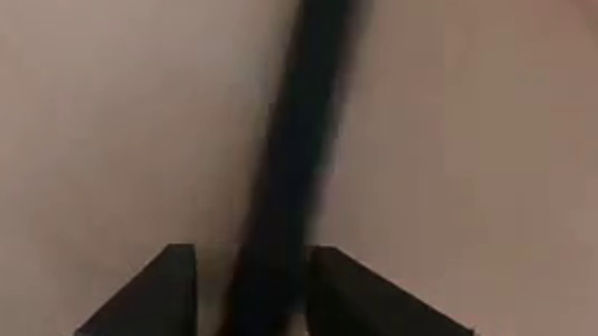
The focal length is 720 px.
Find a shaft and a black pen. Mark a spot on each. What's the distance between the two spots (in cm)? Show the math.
Shaft: at (262, 258), depth ≈ 10.9 cm
Black pen: at (297, 82), depth ≈ 10.9 cm
Difference across the image ≈ 2.7 cm
Depth difference = 10.9 − 10.9 = 0.0 cm
Distance = √(difference across the image² + depth difference²) = √(2.7² + 0.0²) = 2.7 cm
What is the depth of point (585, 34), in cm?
10.9
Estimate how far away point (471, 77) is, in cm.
10.9
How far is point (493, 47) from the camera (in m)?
0.11
